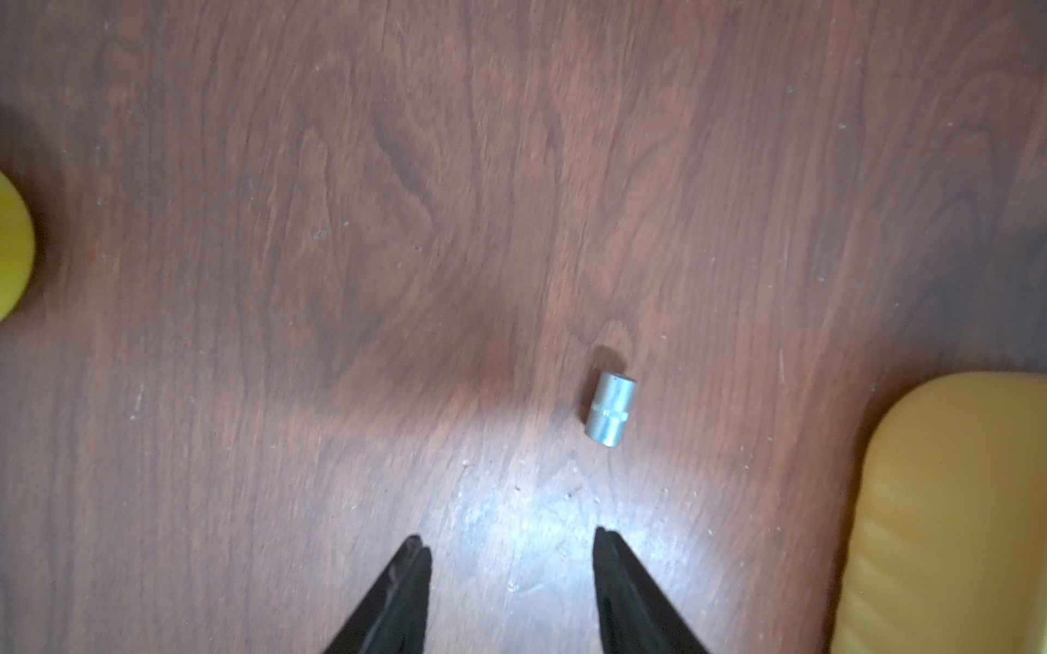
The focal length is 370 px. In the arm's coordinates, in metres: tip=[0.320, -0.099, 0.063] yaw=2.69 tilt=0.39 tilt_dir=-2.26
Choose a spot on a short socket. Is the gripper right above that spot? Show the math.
Short socket: pixel (612, 403)
Spot straight below the gripper: (504, 459)
Offset right in the picture ≈ 0.039 m
Offset up in the picture ≈ 0.023 m
Picture right, in the arm's axes = (cos(yaw), sin(yaw)) = (cos(2.69), sin(2.69)) = (-0.900, 0.436)
Picture up, in the arm's axes = (-sin(yaw), cos(yaw)) = (-0.436, -0.900)
Move = offset right × picture right + offset up × picture up = 0.039 × (-0.900, 0.436) + 0.023 × (-0.436, -0.900) = (-0.045, -0.004) m
Goal = tip + move = (0.320, -0.099) + (-0.045, -0.004) = (0.275, -0.103) m
Length of the move = √((-0.045)² + (-0.004)²) = 0.045 m
Lined up (within 0.02 m)? 0.045 ≥ 0.02, so no
